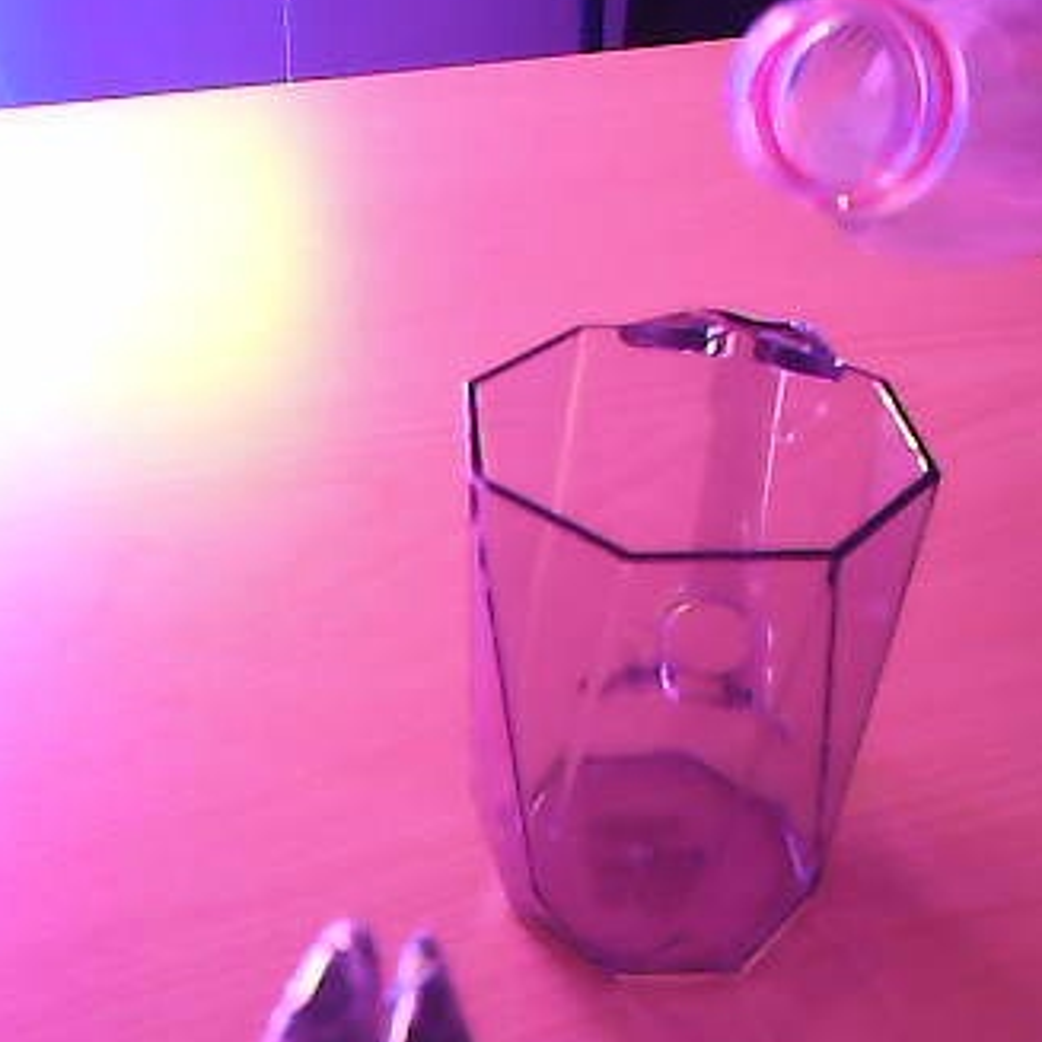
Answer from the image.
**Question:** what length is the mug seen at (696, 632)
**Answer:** 12.6 cm.

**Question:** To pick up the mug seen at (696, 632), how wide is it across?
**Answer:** 7.1 cm.

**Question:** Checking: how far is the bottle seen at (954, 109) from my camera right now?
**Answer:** 21.8 cm.

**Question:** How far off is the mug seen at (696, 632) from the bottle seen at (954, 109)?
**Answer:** 8.8 cm.

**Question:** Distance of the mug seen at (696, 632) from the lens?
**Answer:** 22.2 cm.

